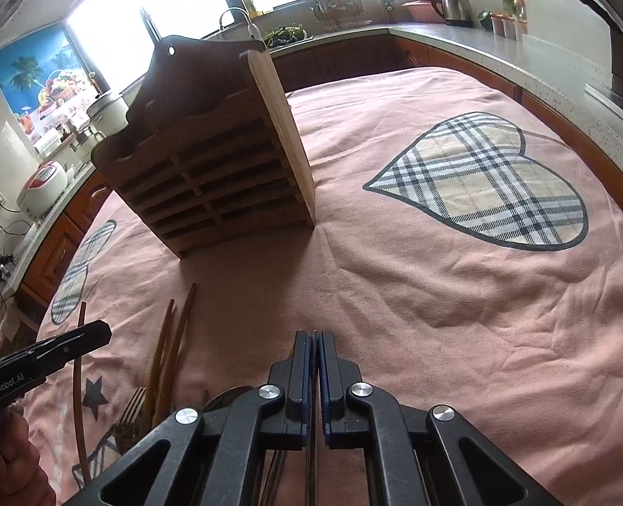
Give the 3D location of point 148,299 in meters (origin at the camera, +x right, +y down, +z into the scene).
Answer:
(-0.156, 0.042, 0.219)

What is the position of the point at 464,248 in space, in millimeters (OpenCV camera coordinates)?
(100, -4, 154)

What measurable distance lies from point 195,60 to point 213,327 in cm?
20.7

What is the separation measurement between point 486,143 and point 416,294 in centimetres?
18.7

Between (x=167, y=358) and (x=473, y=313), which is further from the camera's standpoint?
(x=167, y=358)

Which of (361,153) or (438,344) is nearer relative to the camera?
(438,344)

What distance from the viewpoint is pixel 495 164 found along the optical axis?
0.617ft

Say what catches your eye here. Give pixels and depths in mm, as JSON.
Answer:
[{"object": "thin dark chopstick", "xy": [312, 458], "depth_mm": 103}]

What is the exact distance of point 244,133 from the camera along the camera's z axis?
15.1cm

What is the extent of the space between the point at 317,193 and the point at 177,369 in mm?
187

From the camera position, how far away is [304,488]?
9.5cm

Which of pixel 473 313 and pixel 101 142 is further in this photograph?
pixel 101 142

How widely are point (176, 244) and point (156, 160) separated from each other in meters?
0.09

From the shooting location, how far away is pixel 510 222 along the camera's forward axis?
0.15 metres

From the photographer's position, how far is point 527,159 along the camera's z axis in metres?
0.18

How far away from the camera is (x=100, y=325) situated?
0.14 m

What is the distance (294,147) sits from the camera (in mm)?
191

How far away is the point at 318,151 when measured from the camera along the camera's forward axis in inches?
11.13
